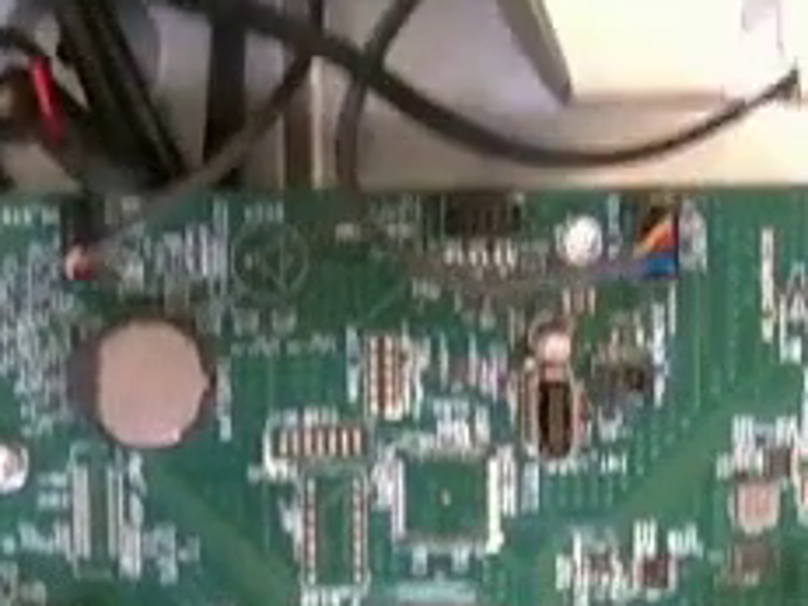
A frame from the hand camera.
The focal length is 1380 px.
Is the round coin battery narrower than 5.6 cm or not? Write 1 for yes and 0 for no.
1
which way does the round coin battery need to move to get to the green board at <435, 457>? left or right?
right
